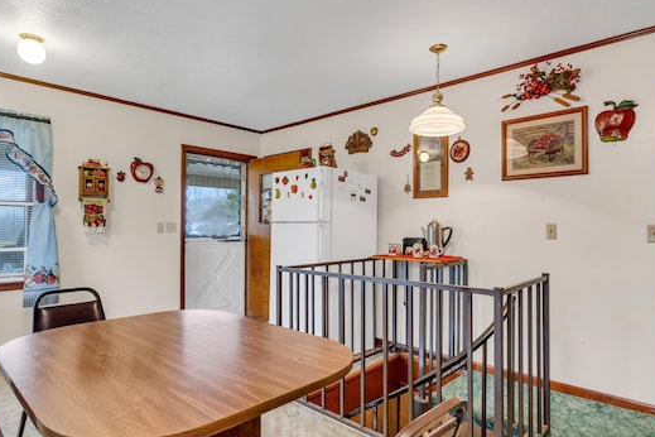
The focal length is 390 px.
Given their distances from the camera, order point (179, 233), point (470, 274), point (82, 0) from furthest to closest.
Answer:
point (179, 233), point (470, 274), point (82, 0)

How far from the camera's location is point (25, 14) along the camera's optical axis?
229 centimetres

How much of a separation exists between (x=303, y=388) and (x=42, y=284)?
3.19 m

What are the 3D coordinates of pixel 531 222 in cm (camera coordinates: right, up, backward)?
(153, -3, -290)

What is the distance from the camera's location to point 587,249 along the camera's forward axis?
8.73ft

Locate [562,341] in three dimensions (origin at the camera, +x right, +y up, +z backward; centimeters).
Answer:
(167, -88, -275)

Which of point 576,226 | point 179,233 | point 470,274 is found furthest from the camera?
point 179,233

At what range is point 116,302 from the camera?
12.3 ft

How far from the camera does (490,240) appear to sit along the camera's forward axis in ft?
10.2

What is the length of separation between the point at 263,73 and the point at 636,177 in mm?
2771

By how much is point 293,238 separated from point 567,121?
2.38 metres

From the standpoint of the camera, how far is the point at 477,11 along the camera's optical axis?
2.25 m

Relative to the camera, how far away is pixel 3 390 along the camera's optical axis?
2681mm

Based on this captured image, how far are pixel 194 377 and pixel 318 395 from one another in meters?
2.02

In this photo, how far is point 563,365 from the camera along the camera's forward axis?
274 cm

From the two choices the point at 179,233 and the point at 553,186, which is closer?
the point at 553,186

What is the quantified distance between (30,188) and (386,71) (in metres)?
3.15

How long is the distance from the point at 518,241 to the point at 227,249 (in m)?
3.34

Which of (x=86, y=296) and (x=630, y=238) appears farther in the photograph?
(x=86, y=296)

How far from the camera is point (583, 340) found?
8.73 feet

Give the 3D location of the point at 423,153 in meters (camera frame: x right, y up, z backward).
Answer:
(0.87, 0.59, -3.51)

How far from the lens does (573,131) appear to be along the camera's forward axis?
2731 mm

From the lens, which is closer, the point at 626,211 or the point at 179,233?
the point at 626,211
